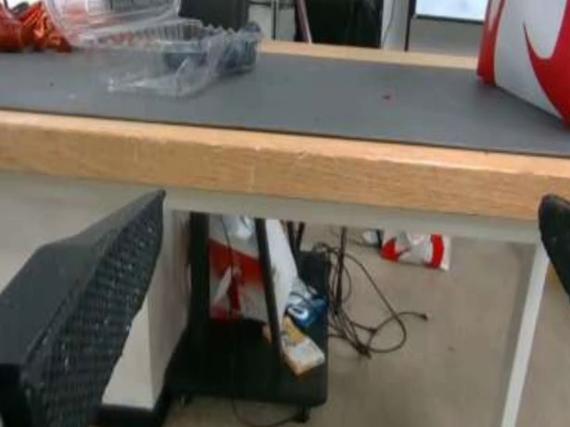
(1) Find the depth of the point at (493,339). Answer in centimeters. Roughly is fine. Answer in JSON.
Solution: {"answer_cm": 155}
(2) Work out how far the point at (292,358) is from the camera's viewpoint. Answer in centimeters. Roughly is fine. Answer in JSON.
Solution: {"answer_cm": 125}
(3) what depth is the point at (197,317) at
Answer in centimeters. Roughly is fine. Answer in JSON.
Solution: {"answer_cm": 123}
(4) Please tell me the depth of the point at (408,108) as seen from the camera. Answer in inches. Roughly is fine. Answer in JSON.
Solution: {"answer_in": 14}
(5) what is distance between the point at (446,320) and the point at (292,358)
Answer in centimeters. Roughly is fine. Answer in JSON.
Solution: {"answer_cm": 68}
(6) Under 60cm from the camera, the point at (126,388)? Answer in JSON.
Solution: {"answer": false}
